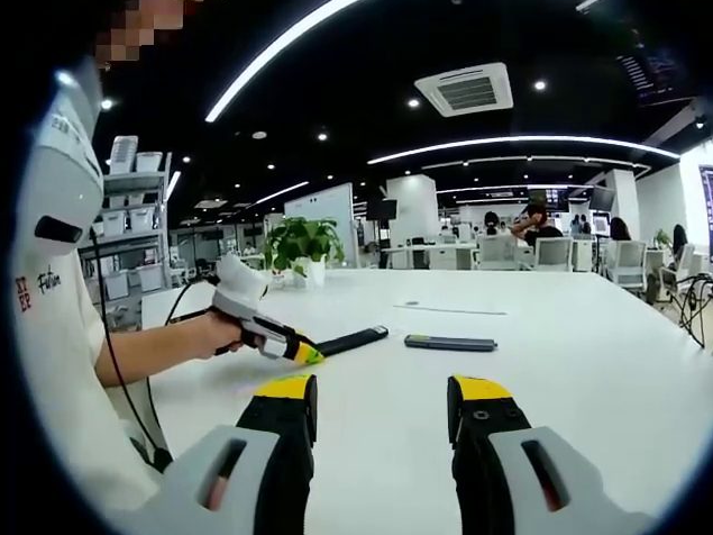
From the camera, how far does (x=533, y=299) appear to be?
0.490 metres

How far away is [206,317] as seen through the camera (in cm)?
26.9

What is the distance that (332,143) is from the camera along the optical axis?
147.33 inches

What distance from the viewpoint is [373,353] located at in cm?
36.0

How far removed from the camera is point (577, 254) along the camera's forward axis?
110.32 inches

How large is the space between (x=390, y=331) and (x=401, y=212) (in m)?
5.282

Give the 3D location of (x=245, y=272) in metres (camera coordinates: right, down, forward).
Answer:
(-0.147, 0.006, 0.287)

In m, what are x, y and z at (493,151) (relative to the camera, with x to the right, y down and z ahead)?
(2.784, -2.456, 3.880)

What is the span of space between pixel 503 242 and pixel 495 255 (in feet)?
0.605

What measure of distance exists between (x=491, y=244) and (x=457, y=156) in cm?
305.8

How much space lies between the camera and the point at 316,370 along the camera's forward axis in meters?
0.318

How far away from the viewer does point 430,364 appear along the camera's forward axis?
301 mm

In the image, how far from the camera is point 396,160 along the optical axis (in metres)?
4.735

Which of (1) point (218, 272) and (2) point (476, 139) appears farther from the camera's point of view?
(2) point (476, 139)

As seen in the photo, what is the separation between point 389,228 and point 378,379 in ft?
18.087

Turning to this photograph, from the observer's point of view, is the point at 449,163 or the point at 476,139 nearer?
the point at 476,139

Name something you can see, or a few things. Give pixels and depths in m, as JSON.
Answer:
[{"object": "laser pointer", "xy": [450, 343], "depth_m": 0.334}]

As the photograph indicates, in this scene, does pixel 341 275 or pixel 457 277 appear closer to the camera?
pixel 457 277
